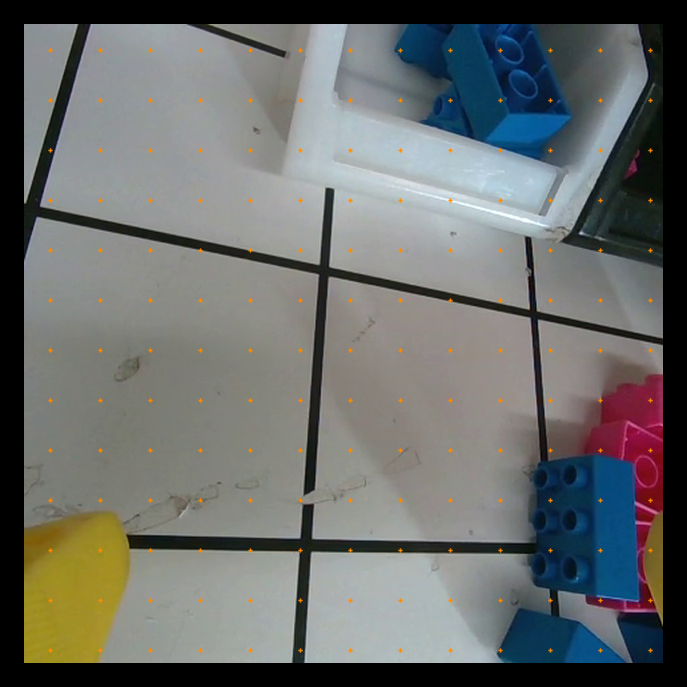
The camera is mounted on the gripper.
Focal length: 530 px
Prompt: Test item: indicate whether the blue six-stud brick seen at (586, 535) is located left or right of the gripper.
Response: right

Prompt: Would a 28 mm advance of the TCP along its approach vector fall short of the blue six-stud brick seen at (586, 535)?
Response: yep

